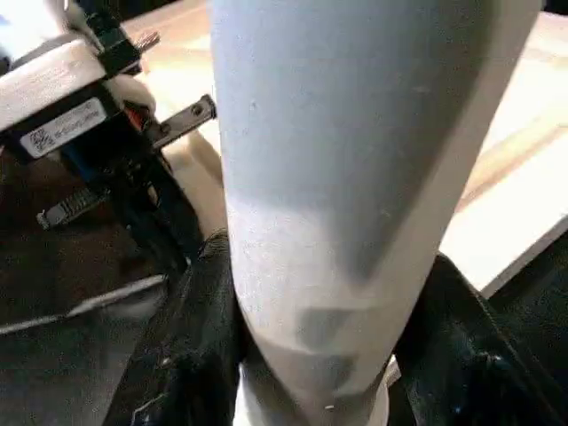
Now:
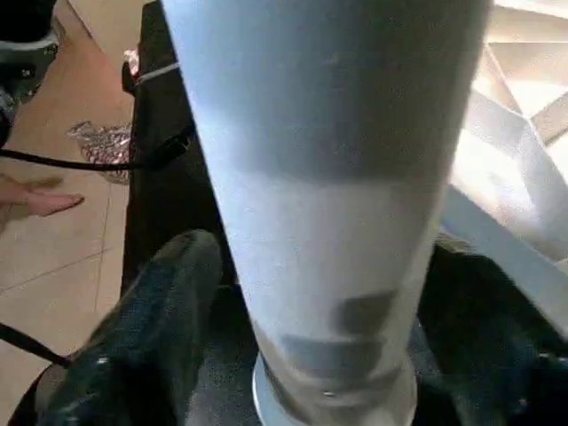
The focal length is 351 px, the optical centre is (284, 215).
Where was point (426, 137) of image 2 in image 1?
on the gripper
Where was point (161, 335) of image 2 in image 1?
on the gripper
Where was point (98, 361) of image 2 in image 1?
on the gripper
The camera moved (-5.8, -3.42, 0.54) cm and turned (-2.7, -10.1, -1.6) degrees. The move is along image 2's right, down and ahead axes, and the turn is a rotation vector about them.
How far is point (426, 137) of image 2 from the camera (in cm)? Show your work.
Same point in image 1: it moves with the camera, so can't triangulate
Estimated depth ≈ 4.9 cm
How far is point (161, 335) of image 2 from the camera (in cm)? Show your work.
Same point in image 1: it moves with the camera, so can't triangulate
Estimated depth ≈ 6.2 cm
